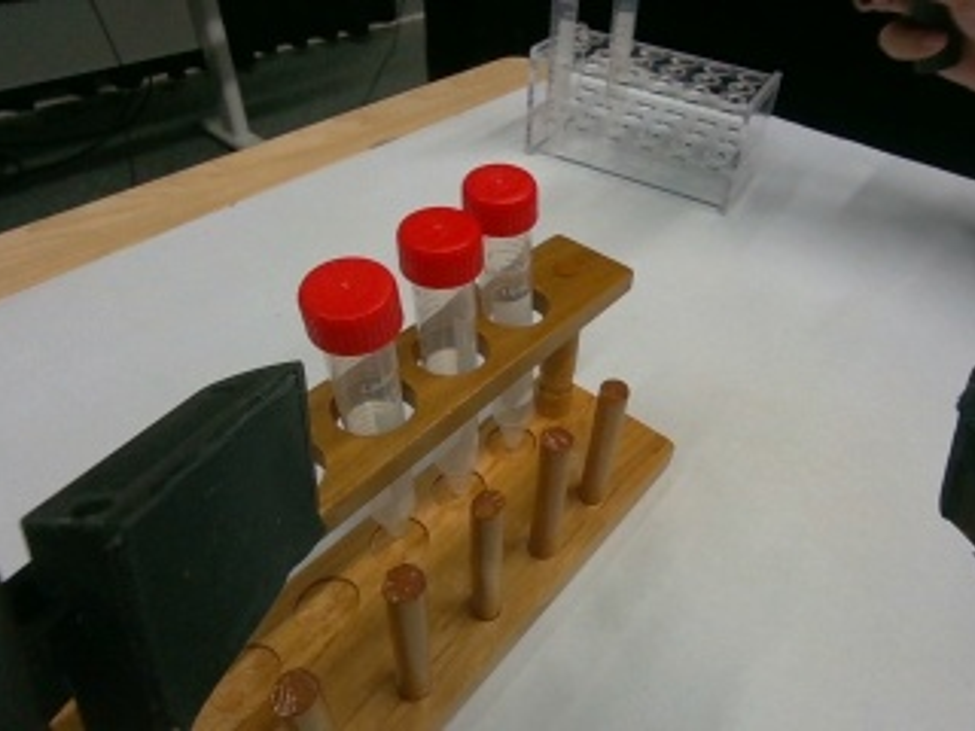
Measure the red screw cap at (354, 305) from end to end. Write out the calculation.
Physical span ~ 2.0 cm
Opposite edges: (301, 317), (397, 297)
Apparent span = sqrt((397 - 301)**2 + (317 - 297)**2) = 98 px
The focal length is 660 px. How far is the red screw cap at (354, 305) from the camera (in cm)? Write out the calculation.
Depth = focal length * physical span / apparent span = 660 * 2.0 / 98 = 13.5 cm
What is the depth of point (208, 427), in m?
0.066
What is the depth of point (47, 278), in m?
0.368
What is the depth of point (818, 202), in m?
0.472
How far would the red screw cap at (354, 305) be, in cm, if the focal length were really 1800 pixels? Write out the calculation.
Depth = focal length * physical span / apparent span = 1800 * 2.0 / 98 = 36.7 cm
